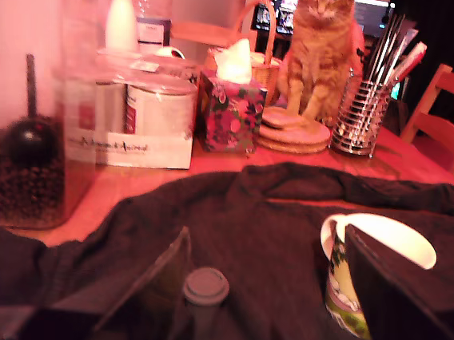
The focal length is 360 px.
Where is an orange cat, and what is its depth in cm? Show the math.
Location: (320, 34)
Edges: (293, 32), (355, 46)
Apparent size = √((355 − 293)² + (46 − 32)²) = 64 px
Actual size ≈ 13.6 cm
Depth = focal length × actual size ÷ apparent size = 360 × 13.6 ÷ 64 = 76.5 cm
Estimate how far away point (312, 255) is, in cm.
40.5
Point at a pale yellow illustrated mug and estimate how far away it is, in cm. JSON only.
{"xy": [342, 280], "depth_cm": 30.6}
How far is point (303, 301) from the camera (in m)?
0.34
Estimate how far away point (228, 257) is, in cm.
37.6
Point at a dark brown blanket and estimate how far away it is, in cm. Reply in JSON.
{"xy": [256, 227], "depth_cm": 43.4}
